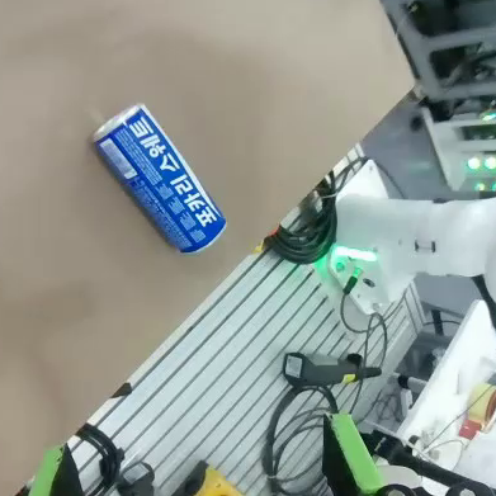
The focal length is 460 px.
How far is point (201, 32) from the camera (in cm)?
41.9
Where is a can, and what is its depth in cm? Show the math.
Location: (159, 178)
Edges: (112, 118), (209, 247)
Size in the image = √((209 − 112)² + (247 − 118)²) = 161 px
True size ≈ 14.0 cm
Distance from the camera = focal length × true size / size in the image = 460 × 14.0 / 161 = 40.0 cm
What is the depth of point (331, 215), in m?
0.702
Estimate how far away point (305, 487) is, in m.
0.817
